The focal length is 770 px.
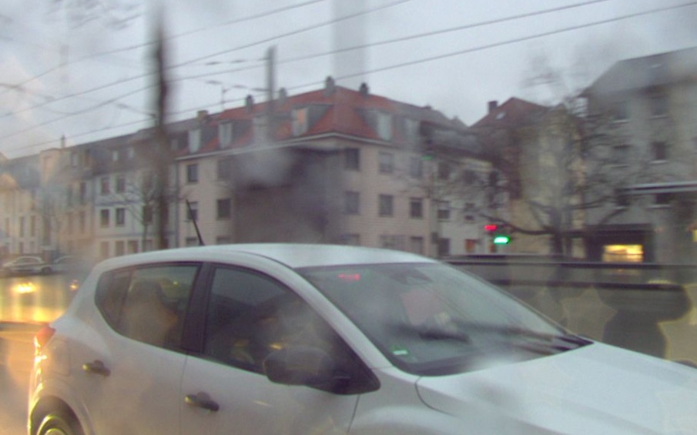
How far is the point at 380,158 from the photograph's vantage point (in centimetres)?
5707

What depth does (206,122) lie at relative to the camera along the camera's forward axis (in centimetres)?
7056

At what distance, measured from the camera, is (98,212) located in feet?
247

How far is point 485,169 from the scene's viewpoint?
32.3 meters

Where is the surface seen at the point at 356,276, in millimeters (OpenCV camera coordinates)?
(50, 329, 4424)

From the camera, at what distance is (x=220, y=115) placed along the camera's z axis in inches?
2732

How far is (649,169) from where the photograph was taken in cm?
4597

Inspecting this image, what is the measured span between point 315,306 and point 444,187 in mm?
31247

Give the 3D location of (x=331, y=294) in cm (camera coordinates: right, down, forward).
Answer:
(-9, 39, 397)

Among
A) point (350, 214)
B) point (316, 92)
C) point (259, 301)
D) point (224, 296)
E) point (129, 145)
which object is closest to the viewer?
point (224, 296)

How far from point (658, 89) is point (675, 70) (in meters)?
2.20

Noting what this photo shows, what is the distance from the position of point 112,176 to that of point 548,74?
204ft

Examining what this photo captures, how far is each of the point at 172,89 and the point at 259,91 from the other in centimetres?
1639

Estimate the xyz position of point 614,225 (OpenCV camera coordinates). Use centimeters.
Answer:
(1498, 47, 4297)

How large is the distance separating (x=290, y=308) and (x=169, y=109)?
20.5 feet

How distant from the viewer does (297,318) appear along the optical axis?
458 cm

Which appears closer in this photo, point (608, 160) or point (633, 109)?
point (608, 160)

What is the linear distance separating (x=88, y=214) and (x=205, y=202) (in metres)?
19.7

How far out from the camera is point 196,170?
67.3 meters

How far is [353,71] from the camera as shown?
23.8ft

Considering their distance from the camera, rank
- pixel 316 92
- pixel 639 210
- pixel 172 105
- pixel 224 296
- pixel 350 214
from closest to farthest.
pixel 224 296, pixel 350 214, pixel 172 105, pixel 639 210, pixel 316 92

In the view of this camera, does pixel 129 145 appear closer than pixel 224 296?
No

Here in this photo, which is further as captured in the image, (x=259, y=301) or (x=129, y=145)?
(x=129, y=145)
